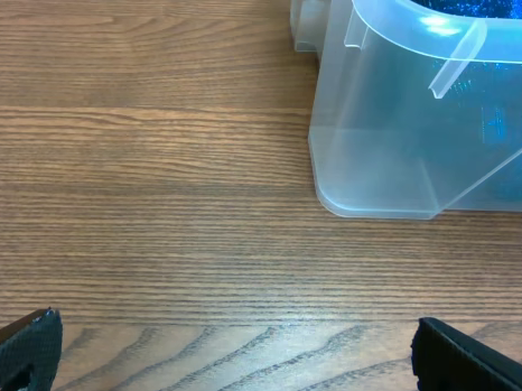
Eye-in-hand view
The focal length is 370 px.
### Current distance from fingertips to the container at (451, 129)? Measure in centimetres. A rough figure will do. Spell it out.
thirteen centimetres

